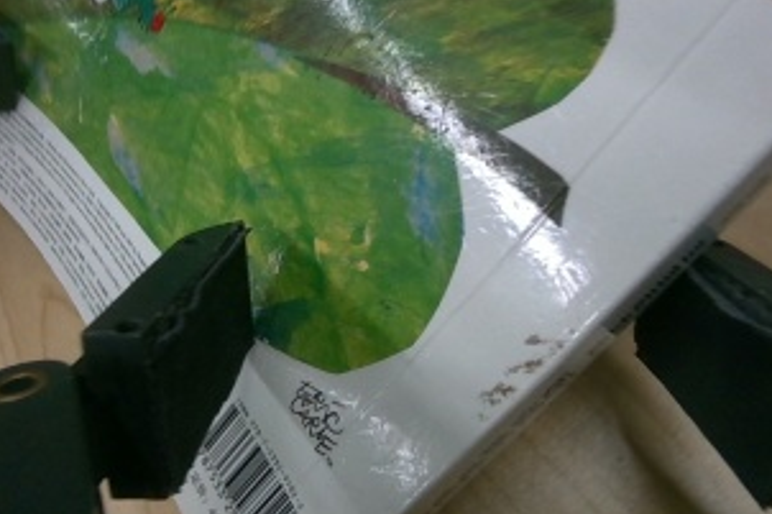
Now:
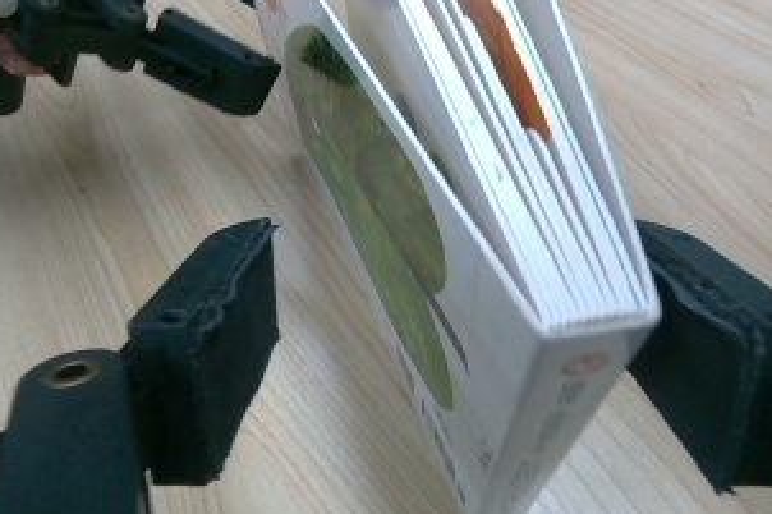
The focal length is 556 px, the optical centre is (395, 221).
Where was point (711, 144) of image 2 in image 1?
out of view
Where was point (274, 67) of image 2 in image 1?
moved
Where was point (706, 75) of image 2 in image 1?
out of view
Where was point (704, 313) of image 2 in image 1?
on the gripper
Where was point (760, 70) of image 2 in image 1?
out of view
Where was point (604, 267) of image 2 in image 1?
moved
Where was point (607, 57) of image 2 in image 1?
out of view
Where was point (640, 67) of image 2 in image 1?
out of view
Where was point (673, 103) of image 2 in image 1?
out of view
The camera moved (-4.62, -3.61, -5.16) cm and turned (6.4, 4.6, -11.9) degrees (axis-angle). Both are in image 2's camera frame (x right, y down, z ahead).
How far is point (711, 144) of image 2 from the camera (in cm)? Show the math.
Same point in image 1: out of view, so can't triangulate
Depth: about 26.6 cm
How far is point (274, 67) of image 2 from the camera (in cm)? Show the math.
Same point in image 1: it moved, so can't triangulate
Depth: about 18.5 cm
